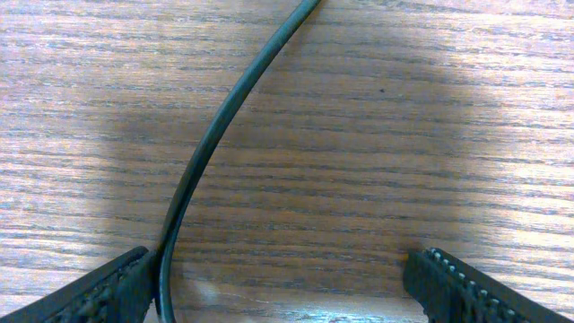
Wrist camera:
Prompt: What depth does the camera see the spot at x=516, y=71 at? Use a full sentence.
Response: The z-distance from the camera to the spot at x=516, y=71 is 9.8cm.

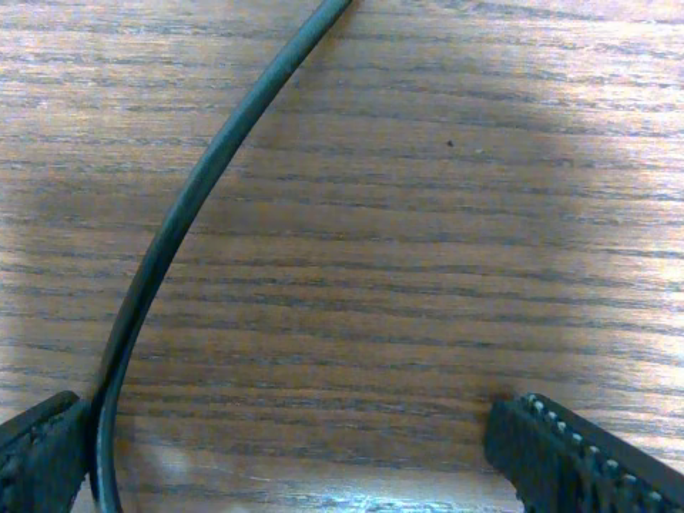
Prompt: What depth does the camera see the spot at x=401, y=272 at? Use a full sentence.
Response: The z-distance from the camera to the spot at x=401, y=272 is 10.0cm.

